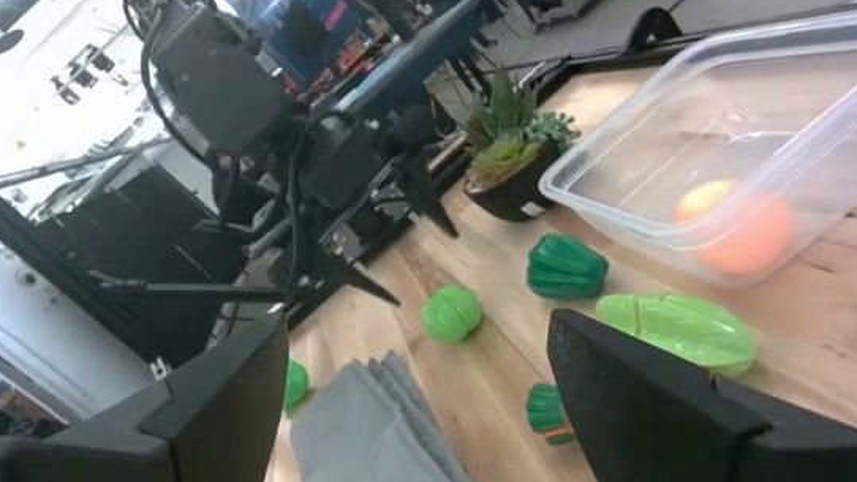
**Question:** how wide would u say the fruit located at (451, 313) is
**Answer:** 46 mm wide.

**Question:** How much distance separates the camera from the fruit located at (451, 313)?
**Answer:** I'd say 422 mm.

